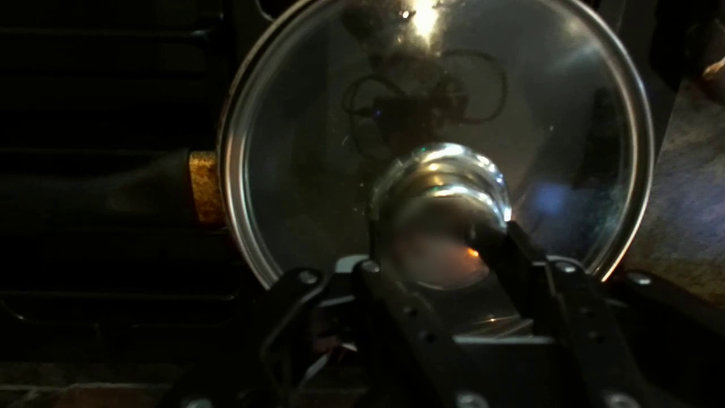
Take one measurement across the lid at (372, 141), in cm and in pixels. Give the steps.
Actual size ≈ 18.9 cm
Endpoints: (219, 145), (651, 134)
Size in pixels = √((651 - 219)² + (145 - 134)²) = 432 px
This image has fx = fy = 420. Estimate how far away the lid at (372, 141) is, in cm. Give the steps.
Depth = focal length × actual size / size in pixels = 420 × 18.9 / 432 = 18.4 cm
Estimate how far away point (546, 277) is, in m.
0.123
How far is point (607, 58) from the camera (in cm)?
17.3
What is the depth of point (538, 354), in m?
0.093
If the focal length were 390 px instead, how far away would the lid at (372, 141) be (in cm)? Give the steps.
Depth = focal length × actual size / size in pixels = 390 × 18.9 / 432 = 17.1 cm
